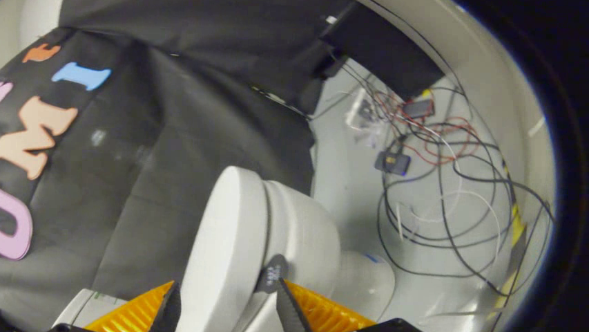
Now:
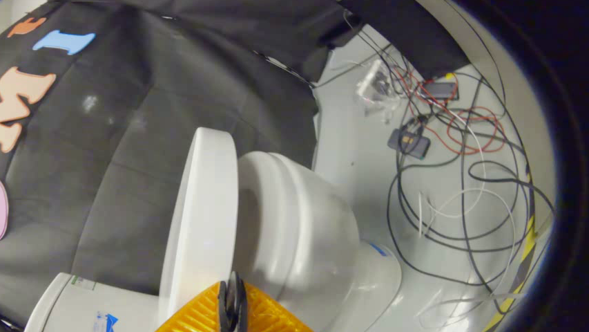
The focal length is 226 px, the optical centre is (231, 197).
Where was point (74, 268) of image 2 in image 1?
[94, 287]
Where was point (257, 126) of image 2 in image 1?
[261, 162]
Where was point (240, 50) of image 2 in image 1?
[242, 89]
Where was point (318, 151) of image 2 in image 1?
[316, 180]
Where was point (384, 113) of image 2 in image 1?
[370, 139]
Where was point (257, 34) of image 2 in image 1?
[255, 73]
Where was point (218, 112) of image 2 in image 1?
[226, 150]
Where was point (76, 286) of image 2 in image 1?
[99, 300]
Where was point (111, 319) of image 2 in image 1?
hidden
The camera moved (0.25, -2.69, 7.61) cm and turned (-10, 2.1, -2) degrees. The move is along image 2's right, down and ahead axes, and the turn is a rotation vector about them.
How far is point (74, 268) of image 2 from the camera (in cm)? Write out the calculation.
Match in image 1: (94, 287)
Lens distortion: too large to triangulate
Depth ≈ 54.6 cm
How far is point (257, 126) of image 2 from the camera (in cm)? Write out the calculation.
Match in image 1: (261, 162)
Lens distortion: too large to triangulate
Depth ≈ 78.2 cm
